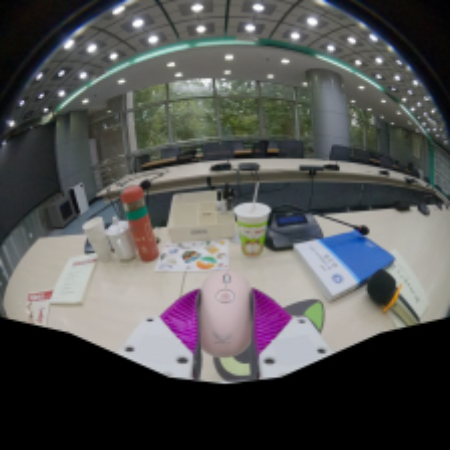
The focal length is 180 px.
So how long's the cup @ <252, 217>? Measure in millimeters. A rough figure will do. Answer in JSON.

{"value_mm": 139}

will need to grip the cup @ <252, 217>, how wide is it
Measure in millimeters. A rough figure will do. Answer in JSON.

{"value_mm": 71}

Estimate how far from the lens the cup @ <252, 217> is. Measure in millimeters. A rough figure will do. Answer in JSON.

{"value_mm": 410}

